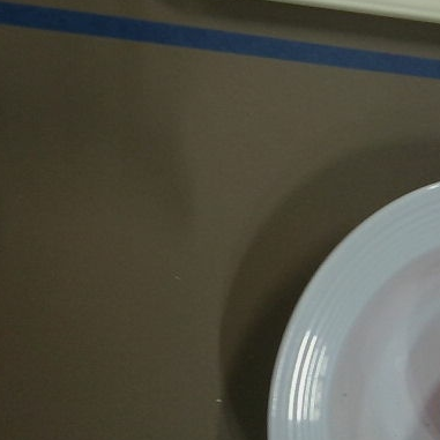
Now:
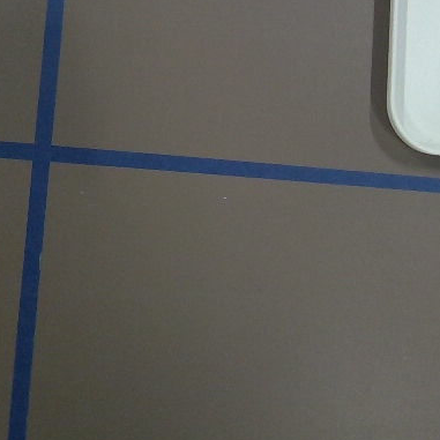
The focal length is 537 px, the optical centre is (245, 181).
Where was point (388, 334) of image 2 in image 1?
[149, 245]
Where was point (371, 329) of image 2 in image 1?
[123, 238]
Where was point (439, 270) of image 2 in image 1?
[227, 161]
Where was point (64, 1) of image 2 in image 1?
out of view
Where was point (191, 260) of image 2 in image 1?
out of view
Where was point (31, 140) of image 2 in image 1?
out of view
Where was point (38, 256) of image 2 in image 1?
out of view
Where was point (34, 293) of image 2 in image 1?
out of view
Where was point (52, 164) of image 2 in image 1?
out of view
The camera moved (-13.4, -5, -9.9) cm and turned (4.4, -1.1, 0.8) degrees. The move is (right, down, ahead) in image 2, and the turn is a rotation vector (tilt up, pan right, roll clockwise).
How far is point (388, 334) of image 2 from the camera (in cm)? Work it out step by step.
Same point in image 1: (149, 245)
Lens distortion: small
Without the rotation = (149, 245) rotated by (-4.4, 1.1, -0.8) degrees = (160, 288)
Disparity in x = 160 - 388 = -228 px
Pixels from centre = 160 - 245 = -85 px
Depth = (focal length * move right - pixels from centre * move ahead) / disparity = (537 * (-13.4) - (-85) * (-9.9)) / (-228) = (-7195.8 - 841.5) / (-228) = -8037.3 / (-228) = 35.3 cm
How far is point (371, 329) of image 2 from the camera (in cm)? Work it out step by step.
Same point in image 1: (123, 238)
Lens distortion: small
Without the rotation = (123, 238) rotated by (-4.4, 1.1, -0.8) degrees = (134, 281)
Disparity in x = 134 - 371 = -237 px
Pixels from centre = 134 - 245 = -111 px
Depth = (focal length * move right - pixels from centre * move ahead) / disparity = (537 * (-13.4) - (-111) * (-9.9)) / (-237) = (-7195.8 - 1098.9) / (-237) = -8294.7 / (-237) = 35.0 cm
